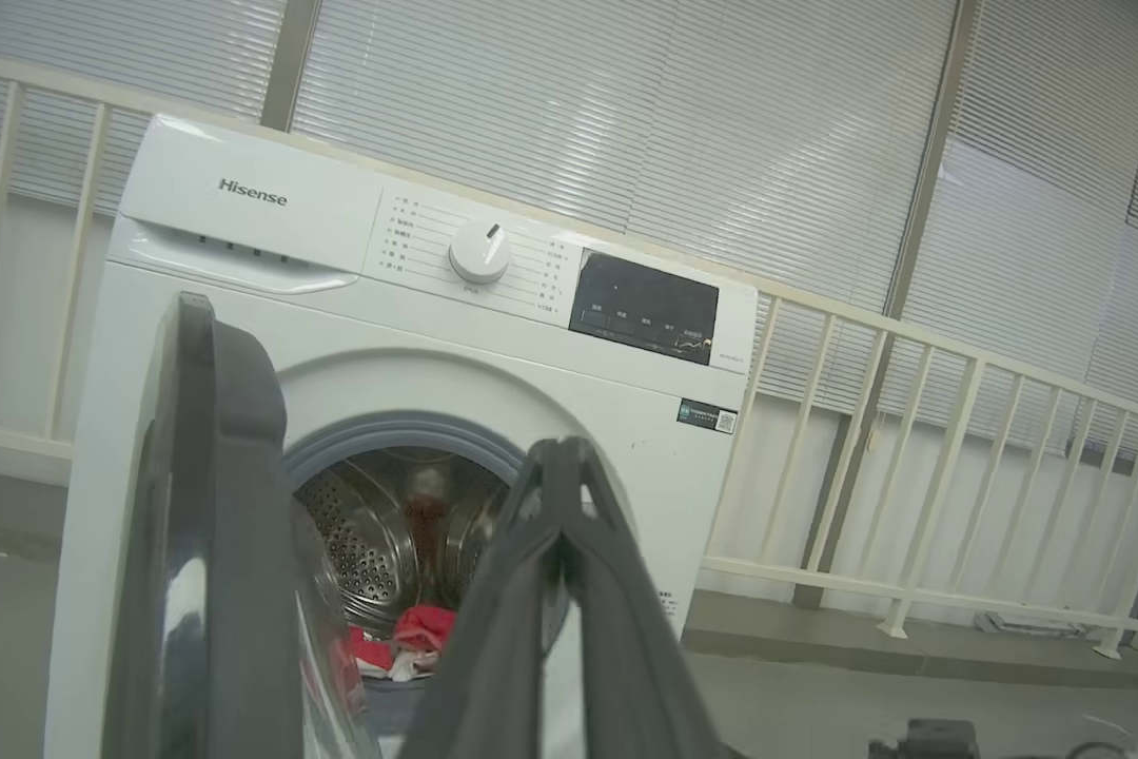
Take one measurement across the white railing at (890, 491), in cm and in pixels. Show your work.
Physical size ≈ 87.2 cm
Endpoints: (859, 593), (940, 335)
Size in the image = √((940 − 859)² + (593 − 335)²) = 270 px
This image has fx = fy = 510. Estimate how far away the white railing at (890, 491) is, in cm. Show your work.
Distance = focal length × physical size ÷ size in the image = 510 × 87.2 ÷ 270 = 164.7 cm
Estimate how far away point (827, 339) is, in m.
1.546
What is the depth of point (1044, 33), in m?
1.490
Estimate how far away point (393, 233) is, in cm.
44.5
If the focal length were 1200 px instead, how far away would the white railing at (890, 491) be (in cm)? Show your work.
Distance = focal length × physical size ÷ size in the image = 1200 × 87.2 ÷ 270 = 387.6 cm
